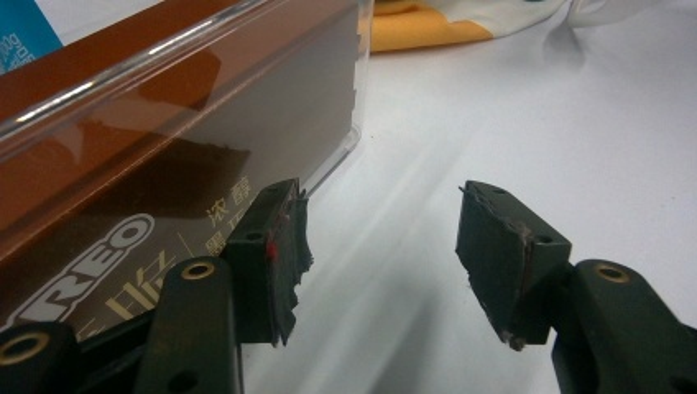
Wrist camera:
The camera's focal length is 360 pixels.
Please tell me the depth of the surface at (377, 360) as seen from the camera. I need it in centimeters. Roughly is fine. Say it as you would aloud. Eleven centimetres.
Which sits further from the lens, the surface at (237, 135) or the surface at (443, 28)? The surface at (443, 28).
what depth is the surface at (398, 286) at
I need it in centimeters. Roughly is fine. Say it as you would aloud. Twelve centimetres.
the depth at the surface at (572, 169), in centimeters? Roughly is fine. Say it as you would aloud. Sixteen centimetres.
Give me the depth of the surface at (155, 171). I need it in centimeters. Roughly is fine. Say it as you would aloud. Seven centimetres.
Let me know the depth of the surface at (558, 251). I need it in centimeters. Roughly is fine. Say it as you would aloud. Seven centimetres.
